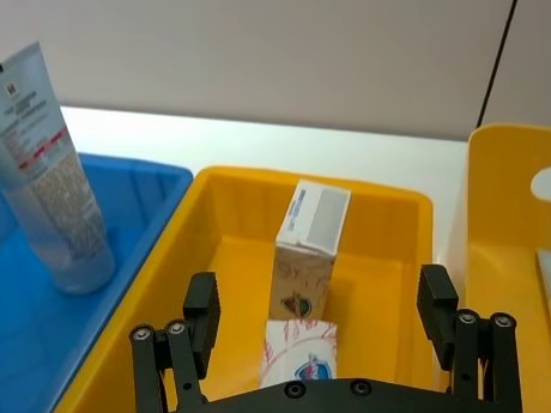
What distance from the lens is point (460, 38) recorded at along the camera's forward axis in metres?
0.460

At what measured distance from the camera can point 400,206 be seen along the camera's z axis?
0.348m

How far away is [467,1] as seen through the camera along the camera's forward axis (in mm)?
437

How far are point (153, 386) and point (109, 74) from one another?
0.501m

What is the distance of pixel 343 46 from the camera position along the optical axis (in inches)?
19.26

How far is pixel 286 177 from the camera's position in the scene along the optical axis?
36.0 centimetres

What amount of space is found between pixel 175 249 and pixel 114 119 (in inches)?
12.08

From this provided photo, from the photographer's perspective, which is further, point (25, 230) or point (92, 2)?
point (92, 2)

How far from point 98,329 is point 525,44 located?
44.9cm

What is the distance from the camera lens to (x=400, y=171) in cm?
48.9

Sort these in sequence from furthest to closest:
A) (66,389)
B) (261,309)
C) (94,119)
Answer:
(94,119) → (261,309) → (66,389)

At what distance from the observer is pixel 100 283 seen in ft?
1.184

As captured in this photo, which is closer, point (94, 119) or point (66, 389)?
point (66, 389)

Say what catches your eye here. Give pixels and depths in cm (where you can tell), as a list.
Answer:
- small yellow tray [412, 303]
- squat patterned carton [300, 356]: 20.6 cm

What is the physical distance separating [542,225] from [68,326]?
1.209 ft

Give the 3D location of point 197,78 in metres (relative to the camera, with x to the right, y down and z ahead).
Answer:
(-0.088, -0.145, 0.547)

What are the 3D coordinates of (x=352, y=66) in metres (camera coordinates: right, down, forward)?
(0.082, -0.148, 0.501)

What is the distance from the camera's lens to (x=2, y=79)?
0.240m
